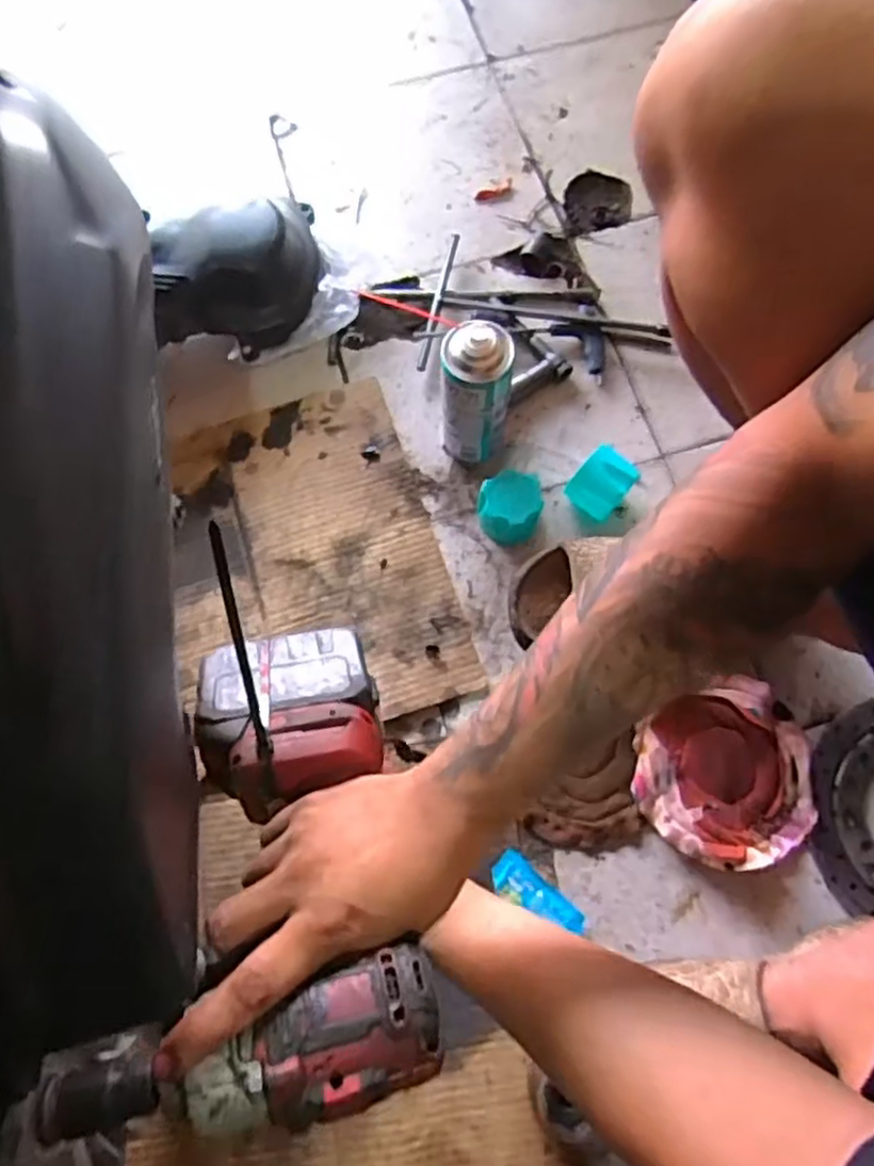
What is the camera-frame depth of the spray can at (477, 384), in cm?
71.1
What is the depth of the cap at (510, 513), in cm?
73.8
